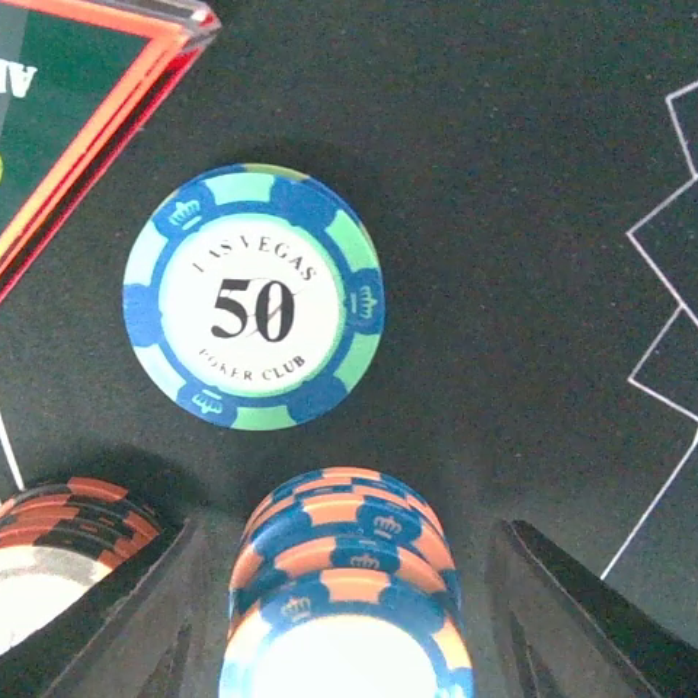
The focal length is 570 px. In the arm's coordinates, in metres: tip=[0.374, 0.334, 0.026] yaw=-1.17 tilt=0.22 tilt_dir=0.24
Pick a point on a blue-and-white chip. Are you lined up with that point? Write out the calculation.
Blue-and-white chip: at (253, 287)
Going straight down, the gripper lands at: (349, 548)
Gap right in the image ≈ -0.015 m
Gap up in the image ≈ 0.044 m
Image right, in the arm's axes = (cos(yaw), sin(yaw)) = (cos(-1.17), sin(-1.17)) = (0.390, -0.921)
Image up, in the arm's axes = (-sin(yaw), cos(yaw)) = (0.921, 0.390)
Move = gap right * image right + gap up * image up = -0.015 * (0.390, -0.921) + 0.044 * (0.921, 0.390) = (0.035, 0.031) m
New position = tip + move = (0.374, 0.334) + (0.035, 0.031) = (0.409, 0.365) m
Length of the move = sqrt(0.035^2 + 0.031^2) = 0.047 m
Lined up (within 0.02 m)? 0.047 >= 0.02, so no
